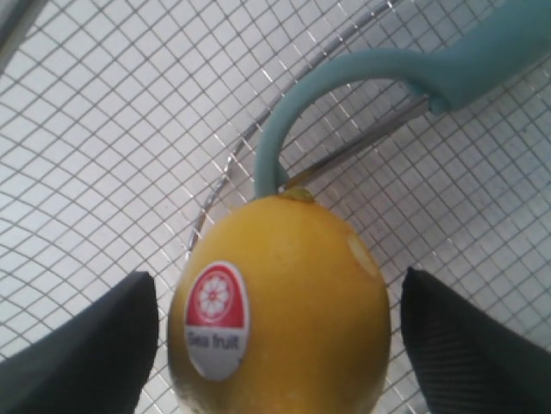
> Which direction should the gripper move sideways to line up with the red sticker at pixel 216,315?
left
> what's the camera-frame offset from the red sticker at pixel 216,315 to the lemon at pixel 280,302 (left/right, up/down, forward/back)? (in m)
right: 0.013, then up: 0.003, then back: 0.001
